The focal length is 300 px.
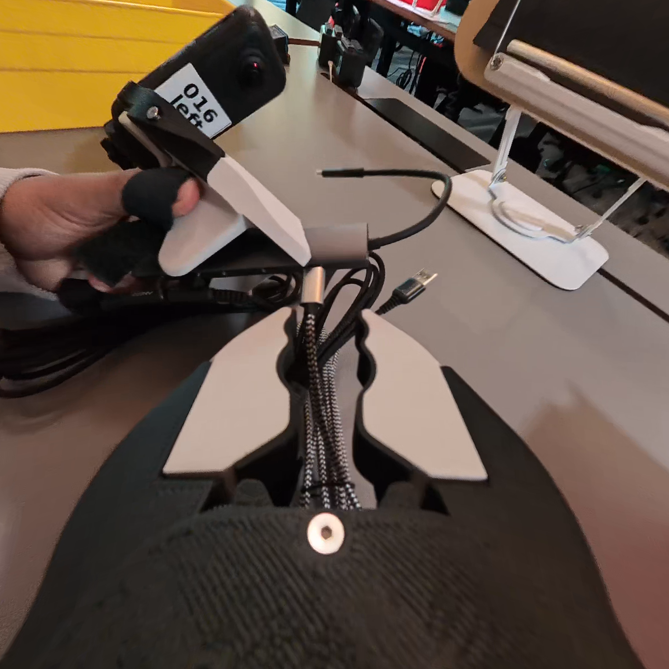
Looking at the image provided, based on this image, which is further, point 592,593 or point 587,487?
point 587,487

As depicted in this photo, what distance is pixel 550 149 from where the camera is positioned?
2074 mm

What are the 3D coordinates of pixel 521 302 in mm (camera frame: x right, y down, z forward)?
(196, -34, 316)

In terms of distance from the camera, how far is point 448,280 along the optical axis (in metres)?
0.308

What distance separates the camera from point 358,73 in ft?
1.847

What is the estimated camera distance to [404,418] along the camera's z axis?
0.254ft

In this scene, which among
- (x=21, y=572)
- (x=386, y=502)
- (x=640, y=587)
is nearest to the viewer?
(x=386, y=502)

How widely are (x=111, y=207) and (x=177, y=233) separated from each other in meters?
0.035

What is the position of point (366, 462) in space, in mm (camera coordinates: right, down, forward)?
(8, 32, 75)

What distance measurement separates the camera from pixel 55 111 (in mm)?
283

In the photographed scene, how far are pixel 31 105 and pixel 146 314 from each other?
26.9cm

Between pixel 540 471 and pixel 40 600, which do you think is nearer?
pixel 40 600

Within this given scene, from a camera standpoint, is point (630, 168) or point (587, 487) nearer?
point (587, 487)

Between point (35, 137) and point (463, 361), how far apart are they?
461mm

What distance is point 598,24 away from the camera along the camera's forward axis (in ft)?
0.818

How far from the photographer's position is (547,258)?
373 millimetres

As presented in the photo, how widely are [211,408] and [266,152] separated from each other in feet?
1.270

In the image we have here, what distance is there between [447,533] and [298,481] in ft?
0.431

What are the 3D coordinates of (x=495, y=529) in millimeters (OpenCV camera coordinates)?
(30, 36, 57)

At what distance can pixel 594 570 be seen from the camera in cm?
5.3

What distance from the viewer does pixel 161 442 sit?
69 millimetres

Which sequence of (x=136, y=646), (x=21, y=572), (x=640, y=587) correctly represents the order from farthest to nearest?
(x=640, y=587) → (x=21, y=572) → (x=136, y=646)

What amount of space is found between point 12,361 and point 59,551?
177mm
